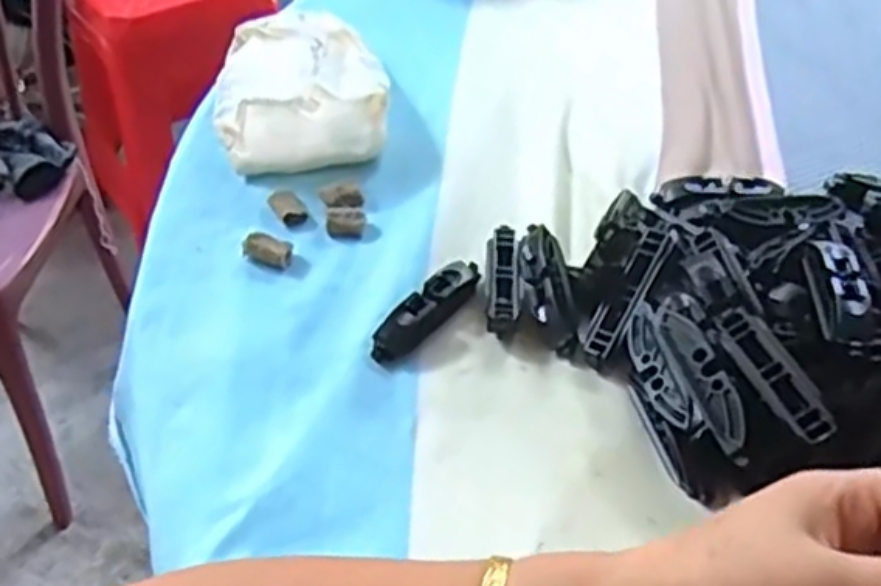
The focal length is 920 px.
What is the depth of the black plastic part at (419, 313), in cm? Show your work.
Edge pixels: (373, 360), (474, 264)
Real size ≈ 7.3 cm
Apparent size = √((474 − 373)² + (360 − 264)²) = 139 px
Distance from the camera = focal length × real size ÷ apparent size = 920 × 7.3 ÷ 139 = 48.3 cm
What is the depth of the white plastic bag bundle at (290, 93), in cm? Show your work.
Edge pixels: (210, 92), (390, 92)
Real size ≈ 11.8 cm
Apparent size = 390 − 210 = 180 px
Distance from the camera = focal length × real size ÷ apparent size = 920 × 11.8 ÷ 180 = 60.3 cm
